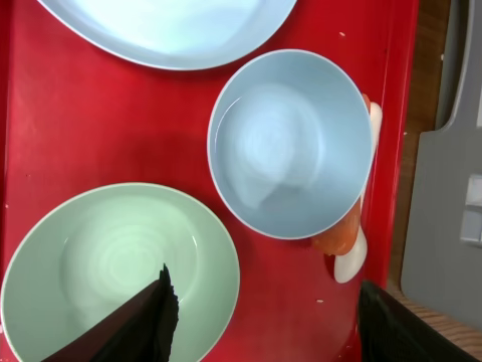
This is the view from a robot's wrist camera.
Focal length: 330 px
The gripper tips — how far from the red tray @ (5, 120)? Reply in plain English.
18.6 cm from the fingertips.
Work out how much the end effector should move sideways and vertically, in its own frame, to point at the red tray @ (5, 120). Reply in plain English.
The alignment correction needed for the red tray @ (5, 120) in the tool frame is 14.9 cm to the left and 2.3 cm up.
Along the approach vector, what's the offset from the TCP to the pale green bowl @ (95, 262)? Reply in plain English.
Around 9.4 cm to go.
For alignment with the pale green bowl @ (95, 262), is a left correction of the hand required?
Yes.
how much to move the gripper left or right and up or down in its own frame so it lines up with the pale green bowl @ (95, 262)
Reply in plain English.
The gripper should go 10.9 cm to the left and 6.6 cm down.
